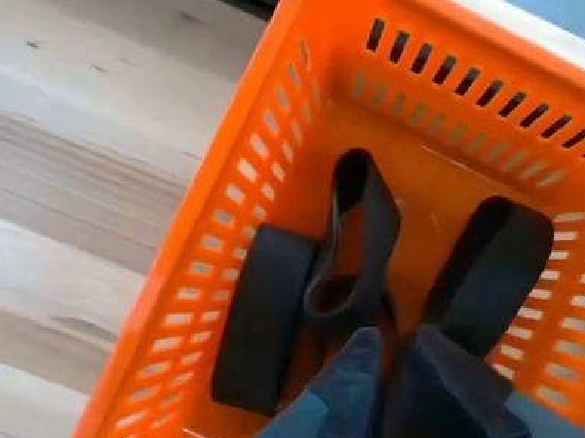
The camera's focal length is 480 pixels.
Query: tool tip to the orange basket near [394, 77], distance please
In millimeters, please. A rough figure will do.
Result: That's about 80 mm.
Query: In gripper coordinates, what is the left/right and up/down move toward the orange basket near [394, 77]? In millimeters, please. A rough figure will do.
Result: Move the gripper 1 mm to the right and 58 mm up.
